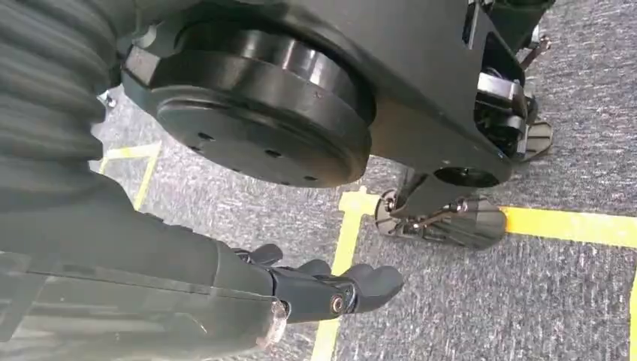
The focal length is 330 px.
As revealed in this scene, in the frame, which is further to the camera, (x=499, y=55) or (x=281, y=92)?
(x=499, y=55)

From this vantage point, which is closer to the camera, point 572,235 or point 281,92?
point 281,92

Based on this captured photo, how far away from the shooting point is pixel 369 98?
12.1 centimetres

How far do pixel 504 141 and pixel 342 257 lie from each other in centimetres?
37.1

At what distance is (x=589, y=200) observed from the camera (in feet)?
1.242

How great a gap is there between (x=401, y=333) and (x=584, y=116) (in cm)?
36.3

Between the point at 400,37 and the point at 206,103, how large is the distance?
7.2 cm

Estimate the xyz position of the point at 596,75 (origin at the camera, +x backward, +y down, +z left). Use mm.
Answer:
(-414, -138, -355)

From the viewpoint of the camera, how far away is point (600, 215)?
0.370 m

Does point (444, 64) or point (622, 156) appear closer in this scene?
point (444, 64)

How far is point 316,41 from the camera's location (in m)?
0.101

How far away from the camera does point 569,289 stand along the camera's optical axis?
0.363 meters

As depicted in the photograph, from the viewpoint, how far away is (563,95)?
1.392ft

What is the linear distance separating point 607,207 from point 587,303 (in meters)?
0.111

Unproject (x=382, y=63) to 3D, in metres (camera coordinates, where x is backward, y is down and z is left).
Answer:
(-0.112, -0.041, -0.022)

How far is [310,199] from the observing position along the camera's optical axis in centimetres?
59.0

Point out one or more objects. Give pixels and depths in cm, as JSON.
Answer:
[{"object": "grey carpet", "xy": [570, 300], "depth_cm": 36.0}]

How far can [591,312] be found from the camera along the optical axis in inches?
13.72
